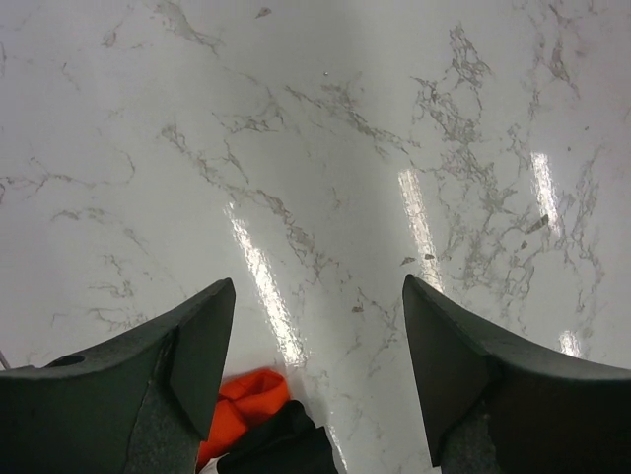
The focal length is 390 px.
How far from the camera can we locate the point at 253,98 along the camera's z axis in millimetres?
294

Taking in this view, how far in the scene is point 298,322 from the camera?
0.343 metres

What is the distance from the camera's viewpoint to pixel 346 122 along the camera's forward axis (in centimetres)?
30.8

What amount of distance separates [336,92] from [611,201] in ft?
0.911

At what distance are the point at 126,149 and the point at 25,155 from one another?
0.236ft

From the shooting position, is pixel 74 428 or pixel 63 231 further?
pixel 63 231

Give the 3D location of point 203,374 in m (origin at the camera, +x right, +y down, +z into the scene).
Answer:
(-0.034, 0.039, 0.111)

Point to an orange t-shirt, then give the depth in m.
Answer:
[246,400], 0.332 m

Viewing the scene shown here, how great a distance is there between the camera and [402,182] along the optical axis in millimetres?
326

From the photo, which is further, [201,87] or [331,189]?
[331,189]

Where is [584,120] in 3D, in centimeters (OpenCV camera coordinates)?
(23.1, -10.3, 33.5)

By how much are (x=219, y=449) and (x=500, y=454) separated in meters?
0.314

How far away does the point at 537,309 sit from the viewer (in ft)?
1.228

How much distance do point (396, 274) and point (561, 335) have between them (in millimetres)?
191

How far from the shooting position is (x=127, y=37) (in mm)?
273

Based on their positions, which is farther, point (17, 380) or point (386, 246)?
point (386, 246)

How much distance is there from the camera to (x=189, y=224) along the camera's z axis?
310 mm

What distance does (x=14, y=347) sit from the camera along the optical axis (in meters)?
0.314
